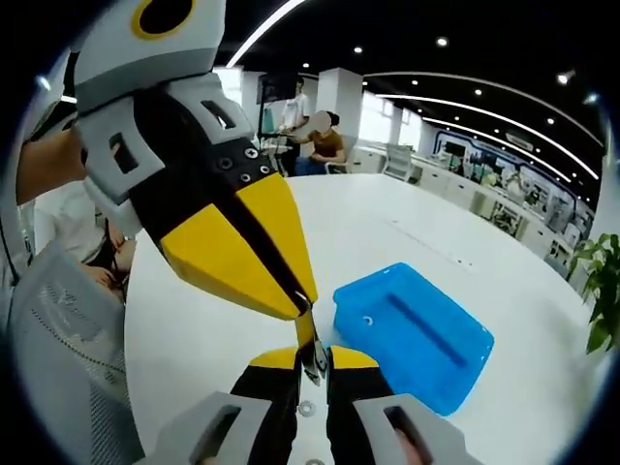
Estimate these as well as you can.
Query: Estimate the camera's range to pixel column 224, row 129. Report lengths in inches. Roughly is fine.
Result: 3
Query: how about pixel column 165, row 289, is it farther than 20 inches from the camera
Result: no
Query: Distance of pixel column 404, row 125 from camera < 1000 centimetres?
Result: yes
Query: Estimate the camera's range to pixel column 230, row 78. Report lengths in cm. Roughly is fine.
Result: 275
